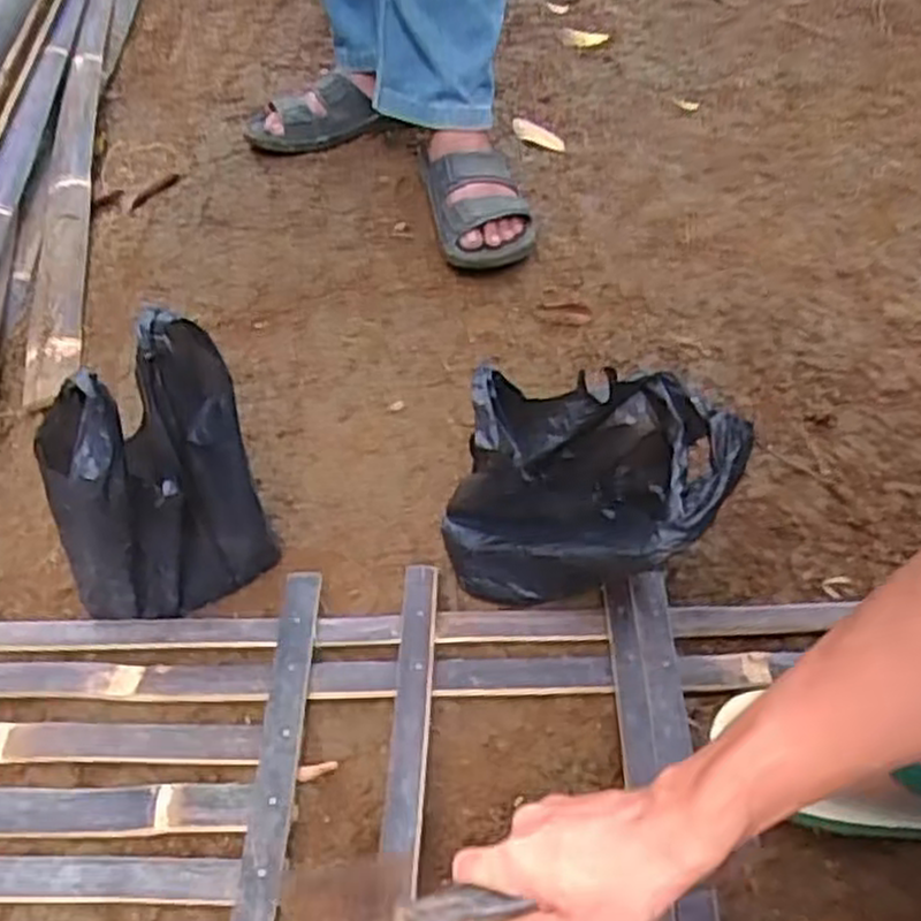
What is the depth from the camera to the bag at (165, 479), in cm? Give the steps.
Edges: (142, 311), (222, 598)
Physical size parallel to the image plane ≈ 22.8 cm
Apparent size = sqrt((222 - 142)^2 + (598 - 311)^2) = 298 px
Focal length ≈ 870 px
Depth = focal length * physical size / apparent size = 870 * 22.8 / 298 = 66.6 cm
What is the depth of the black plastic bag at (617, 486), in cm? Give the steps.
Edges: (457, 486), (737, 486)
Physical size parallel to the image plane ≈ 22.3 cm
Apparent size = 737 - 457 = 280 px
Depth = focal length * physical size / apparent size = 870 * 22.3 / 280 = 69.3 cm
